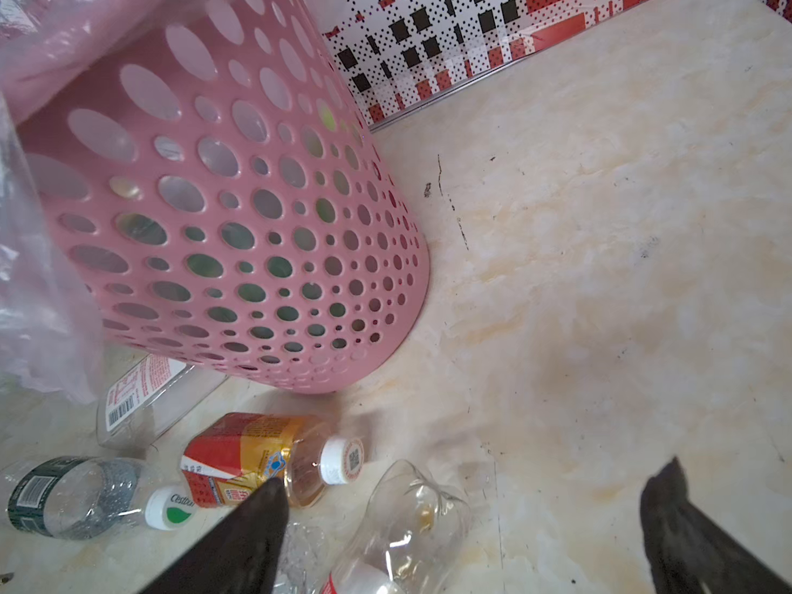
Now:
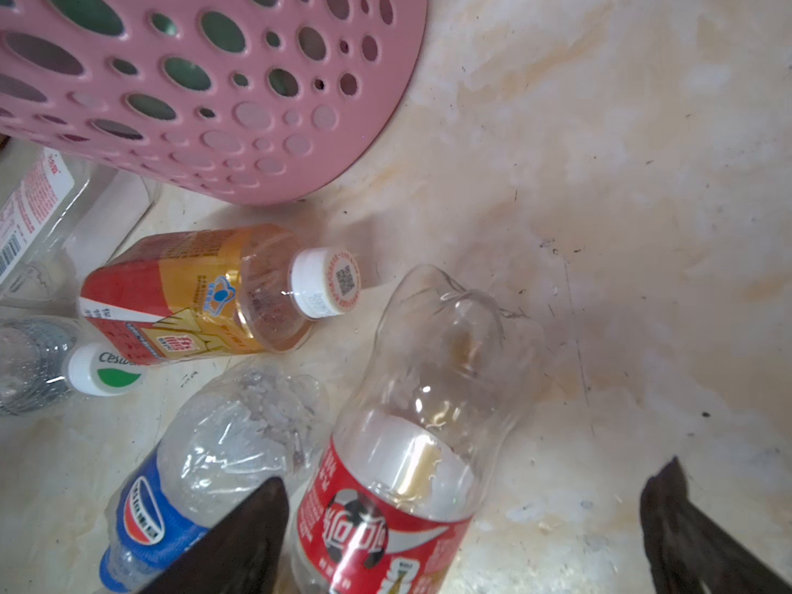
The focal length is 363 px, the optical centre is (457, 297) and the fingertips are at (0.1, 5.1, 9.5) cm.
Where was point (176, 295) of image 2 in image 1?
[248, 461]
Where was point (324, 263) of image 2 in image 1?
[343, 448]
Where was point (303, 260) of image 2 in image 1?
[330, 445]
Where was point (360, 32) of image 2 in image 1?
[385, 313]
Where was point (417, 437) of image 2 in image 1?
[386, 584]
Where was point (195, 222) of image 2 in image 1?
[254, 395]
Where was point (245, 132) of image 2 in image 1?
[312, 365]
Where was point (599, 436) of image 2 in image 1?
out of view
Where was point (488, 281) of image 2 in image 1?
[446, 468]
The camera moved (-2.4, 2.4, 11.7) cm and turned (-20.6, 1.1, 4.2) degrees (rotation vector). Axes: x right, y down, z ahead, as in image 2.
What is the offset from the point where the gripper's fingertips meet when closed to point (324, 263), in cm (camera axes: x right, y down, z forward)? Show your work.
In image 1: (343, 448)
Lens distortion: small, but non-square pixels can throw off triangulation
Estimated depth ≈ 16.3 cm
Right of the camera = (x - centre x) × depth / focal length = (324 - 457) × 16.3 / 363 = -6.0 cm
Down from the camera = (y - centre y) × depth / focal length = (263 - 297) × 16.3 / 363 = -1.5 cm
From the fingertips = (right, down, depth) - fingertips = (-6.0, -1.5, 16.3) - (0.1, 5.1, 9.5) = (-6.1, -6.6, 6.8) cm
Is that point where the fingertips would close? no
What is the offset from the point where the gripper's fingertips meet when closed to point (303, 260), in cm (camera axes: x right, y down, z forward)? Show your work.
In image 1: (330, 445)
Lens distortion: small, but non-square pixels can throw off triangulation
Estimated depth ≈ 16.5 cm
Right of the camera ≈ -7.0 cm
Down from the camera ≈ -1.5 cm
From the fingertips = (right, down, depth) - fingertips = (-7.0, -1.5, 16.5) - (0.1, 5.1, 9.5) = (-7.1, -6.6, 7.0) cm
Is that point where the fingertips would close? no
